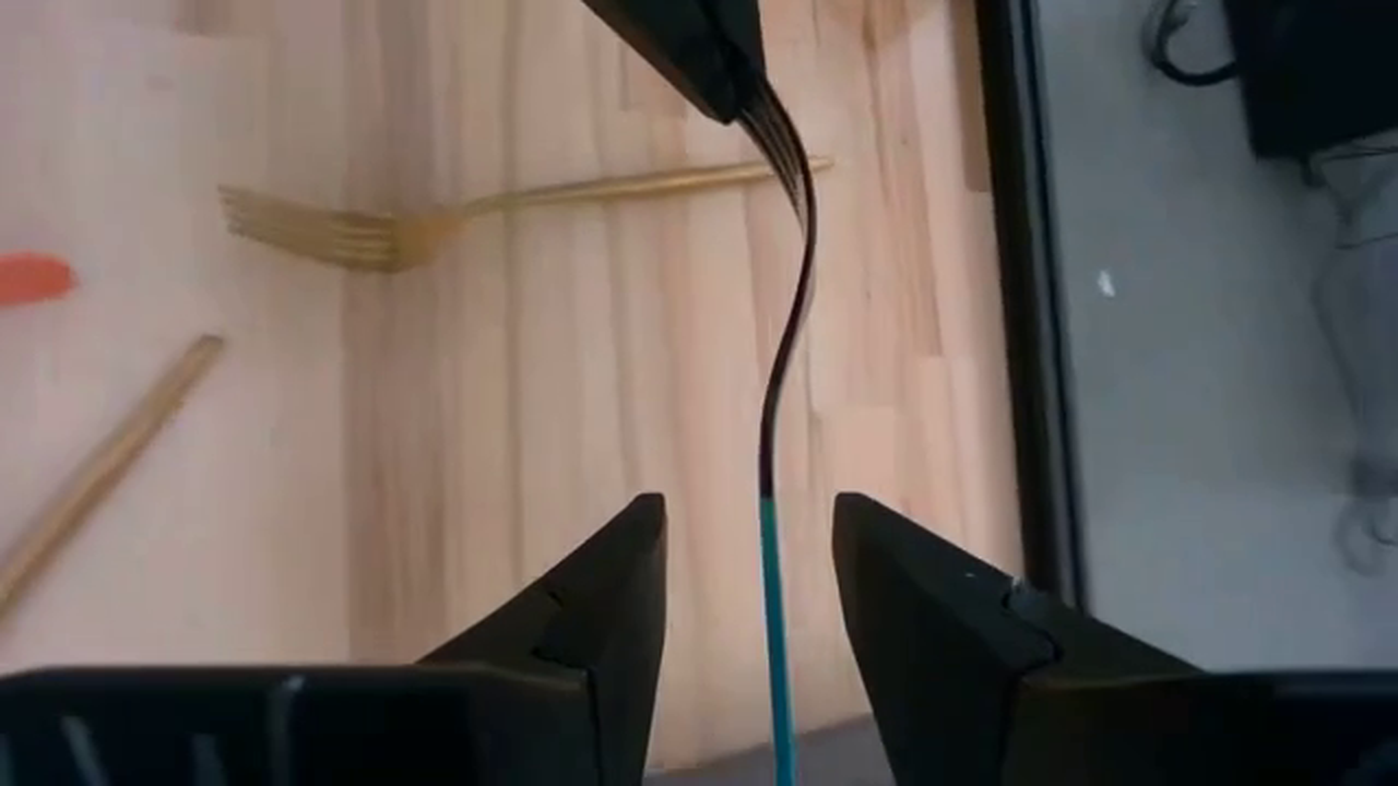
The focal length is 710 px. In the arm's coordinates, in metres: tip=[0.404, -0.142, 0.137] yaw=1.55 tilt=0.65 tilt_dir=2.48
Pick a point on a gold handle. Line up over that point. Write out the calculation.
Gold handle: at (119, 450)
Where the gripper would land: (550, 507)
Offset right in the image: about -0.118 m
Offset up in the image: about 0.015 m
Image right, in the arm's axes = (cos(yaw), sin(yaw)) = (cos(1.55), sin(1.55)) = (0.021, 1.000)
Image up, in the arm's axes = (-sin(yaw), cos(yaw)) = (-1.000, 0.021)
Move = offset right * image right + offset up * image up = -0.118 * (0.021, 1.000) + 0.015 * (-1.000, 0.021) = (-0.017, -0.118) m
Goal = tip + move = (0.404, -0.142) + (-0.017, -0.118) = (0.387, -0.260) m
Distance to move = sqrt((-0.017)^2 + (-0.118)^2) = 0.119 m
Lined up before moving (within 0.02 m)? 0.119 >= 0.02, so no
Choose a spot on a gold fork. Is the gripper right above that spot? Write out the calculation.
Gold fork: at (361, 241)
Where the gripper would land: (550, 507)
Offset right in the image: about -0.063 m
Offset up in the image: about 0.080 m
Image right, in the arm's axes = (cos(yaw), sin(yaw)) = (cos(1.55), sin(1.55)) = (0.021, 1.000)
Image up, in the arm's axes = (-sin(yaw), cos(yaw)) = (-1.000, 0.021)
Move = offset right * image right + offset up * image up = -0.063 * (0.021, 1.000) + 0.080 * (-1.000, 0.021) = (-0.081, -0.061) m
Goal = tip + move = (0.404, -0.142) + (-0.081, -0.061) = (0.323, -0.203) m
Distance to move = sqrt((-0.081)^2 + (-0.061)^2) = 0.101 m
Lined up (within 0.02 m)? 0.101 >= 0.02, so no
